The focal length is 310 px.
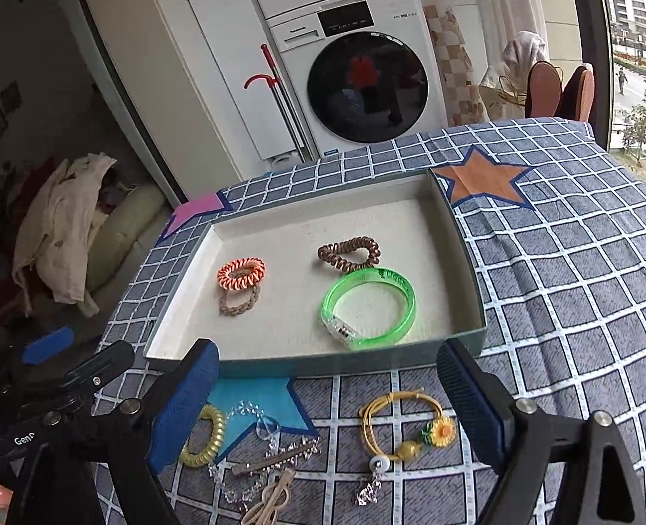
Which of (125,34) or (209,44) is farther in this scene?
(209,44)

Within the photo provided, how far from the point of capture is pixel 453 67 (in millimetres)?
1038

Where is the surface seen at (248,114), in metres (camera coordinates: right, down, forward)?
(-0.327, -0.651, 1.213)

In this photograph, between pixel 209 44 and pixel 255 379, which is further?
pixel 209 44

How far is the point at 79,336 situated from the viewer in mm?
1067

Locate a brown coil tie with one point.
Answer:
(348, 253)

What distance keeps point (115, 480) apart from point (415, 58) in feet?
4.419

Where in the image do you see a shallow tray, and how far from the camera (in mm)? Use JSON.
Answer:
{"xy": [314, 361], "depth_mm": 199}

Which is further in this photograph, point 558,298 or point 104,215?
point 104,215

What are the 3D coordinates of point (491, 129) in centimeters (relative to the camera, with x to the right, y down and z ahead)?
(26.7, -21.1, 40.1)

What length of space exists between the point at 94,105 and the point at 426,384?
225.5 cm

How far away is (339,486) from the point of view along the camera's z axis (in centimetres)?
15.6

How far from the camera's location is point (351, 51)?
988 mm

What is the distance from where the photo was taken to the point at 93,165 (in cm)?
97.2

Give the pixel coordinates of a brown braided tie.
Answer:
(236, 304)

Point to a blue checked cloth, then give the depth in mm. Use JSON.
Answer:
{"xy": [583, 294], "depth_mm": 179}

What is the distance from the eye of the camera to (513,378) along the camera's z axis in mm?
166

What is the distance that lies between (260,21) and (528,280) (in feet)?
4.172

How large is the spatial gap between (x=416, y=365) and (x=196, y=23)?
4.559 feet

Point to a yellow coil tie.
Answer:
[204, 439]

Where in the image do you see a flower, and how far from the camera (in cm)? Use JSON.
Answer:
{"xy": [440, 432], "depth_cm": 15.5}

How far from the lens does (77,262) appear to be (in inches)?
33.63

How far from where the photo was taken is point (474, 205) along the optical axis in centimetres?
29.6
